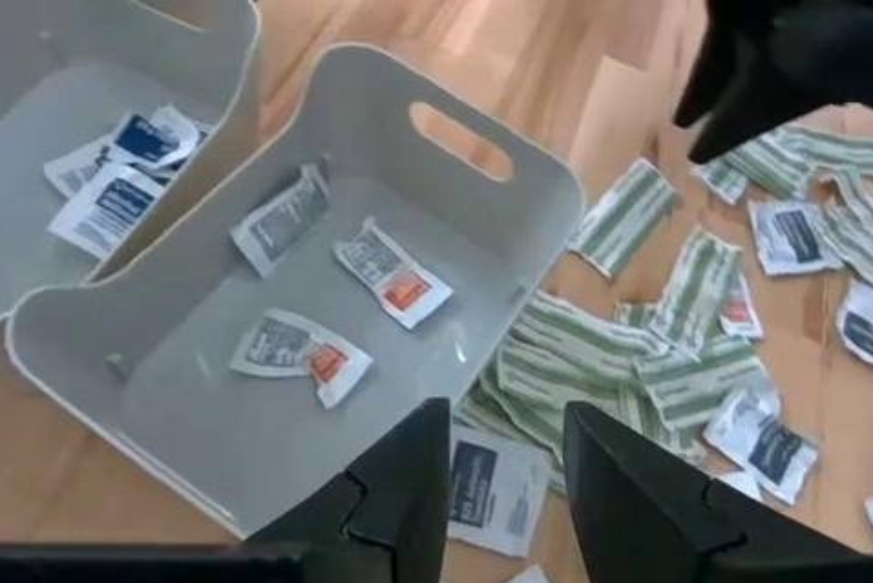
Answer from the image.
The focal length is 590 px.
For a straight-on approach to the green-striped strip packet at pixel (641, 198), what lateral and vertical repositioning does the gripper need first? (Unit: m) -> To point right at the green-striped strip packet at pixel (641, 198), I need to shift 0.103 meters to the right and 0.009 meters up.
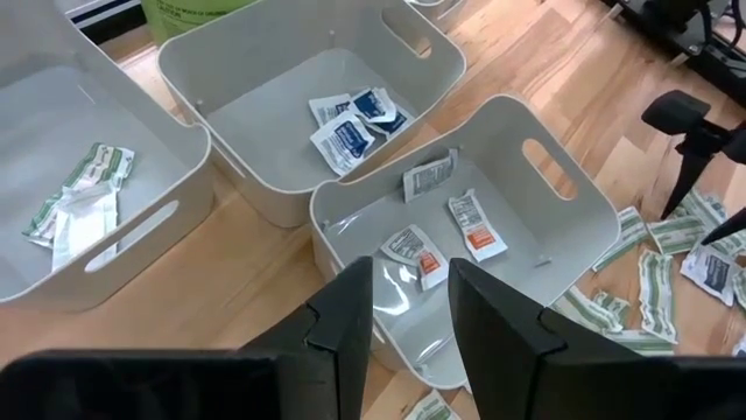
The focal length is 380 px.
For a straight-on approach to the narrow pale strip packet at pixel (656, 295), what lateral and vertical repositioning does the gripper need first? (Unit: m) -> To point right at the narrow pale strip packet at pixel (656, 295), I need to shift 0.249 meters to the right and 0.134 meters down.
